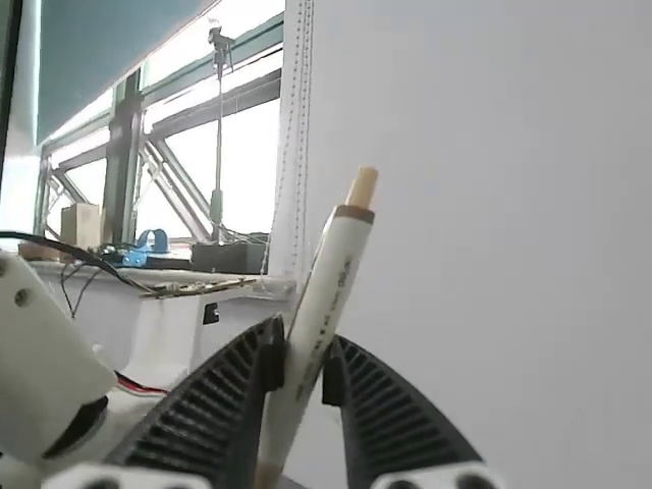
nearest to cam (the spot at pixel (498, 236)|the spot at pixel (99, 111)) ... the spot at pixel (498, 236)
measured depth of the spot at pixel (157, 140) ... 146.4 centimetres
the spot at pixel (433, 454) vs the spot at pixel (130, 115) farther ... the spot at pixel (130, 115)
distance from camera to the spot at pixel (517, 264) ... 45.0 centimetres
